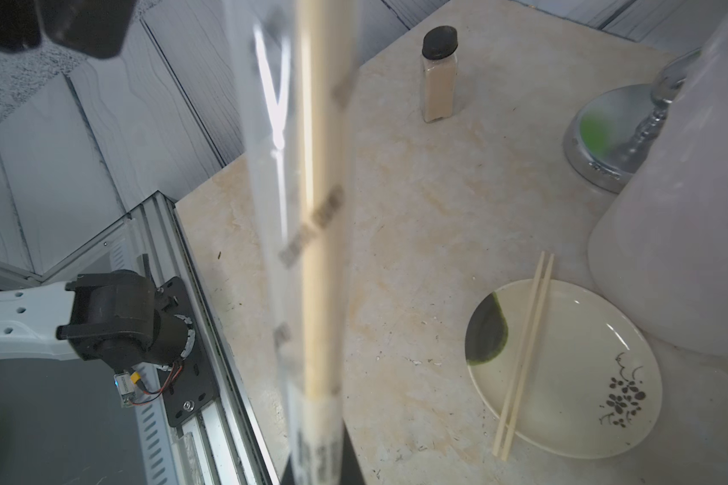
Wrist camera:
(1) Would the spice jar make it through a 100 mm-wide passage? Answer yes or no.
Solution: Yes.
(2) So how far is the tan stick seen at (536, 279) from the small cream plate seen at (590, 404)?
Solution: 112 mm.
